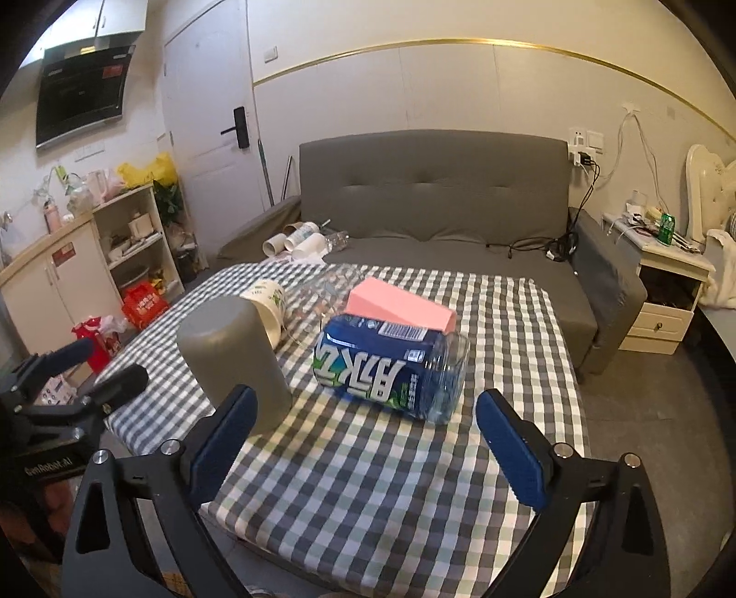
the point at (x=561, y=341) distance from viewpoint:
25.8 cm
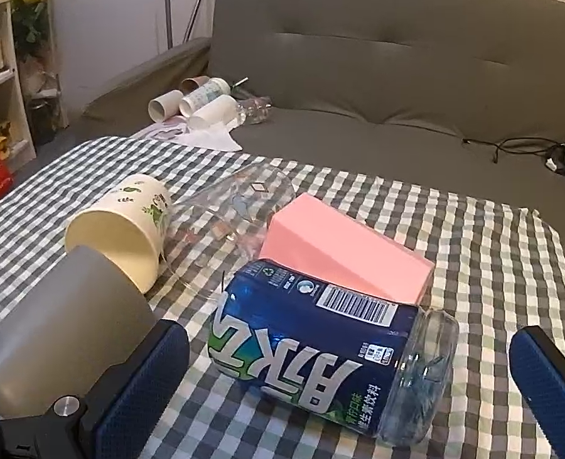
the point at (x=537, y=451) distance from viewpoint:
15.2 cm
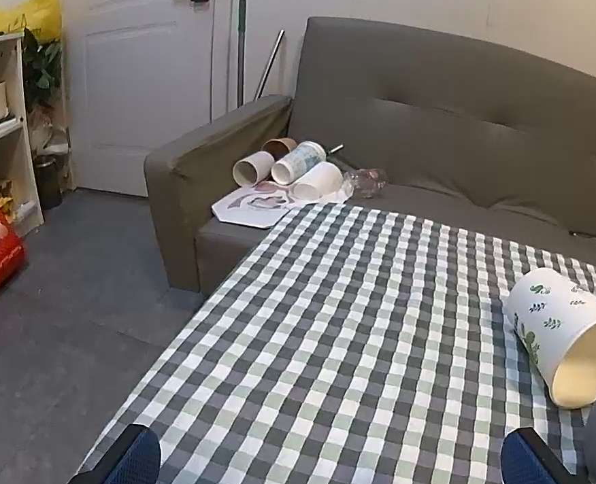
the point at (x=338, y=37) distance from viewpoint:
109.3 cm
